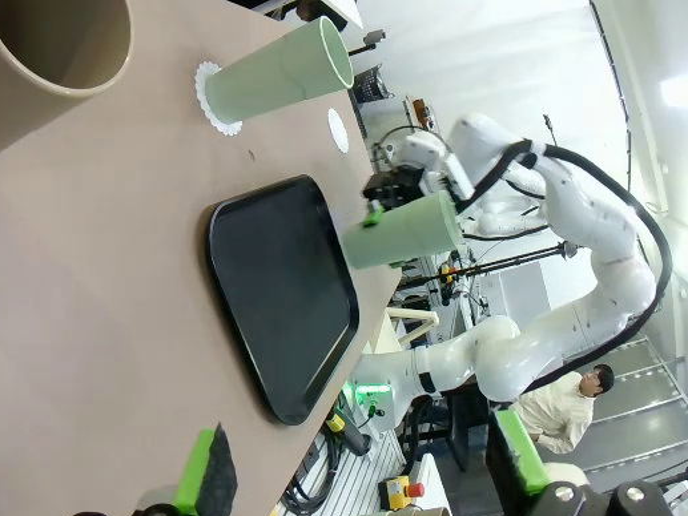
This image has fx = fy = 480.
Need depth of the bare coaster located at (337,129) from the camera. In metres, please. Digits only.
0.963
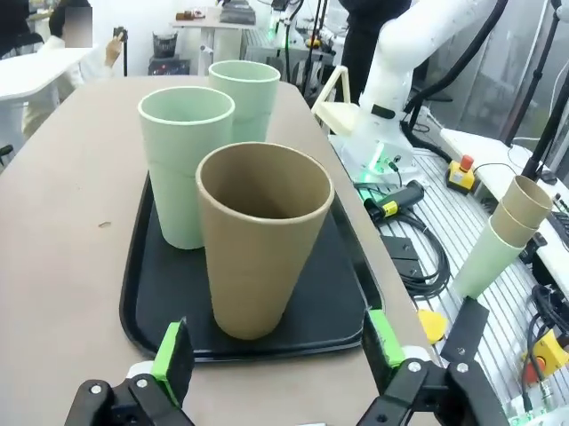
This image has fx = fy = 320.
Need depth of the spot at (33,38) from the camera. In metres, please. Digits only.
2.123
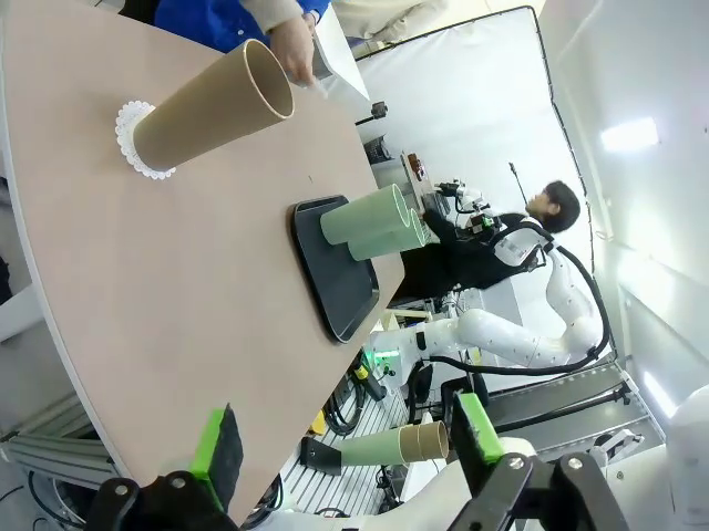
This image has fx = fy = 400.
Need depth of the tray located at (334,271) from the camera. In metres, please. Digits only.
0.774
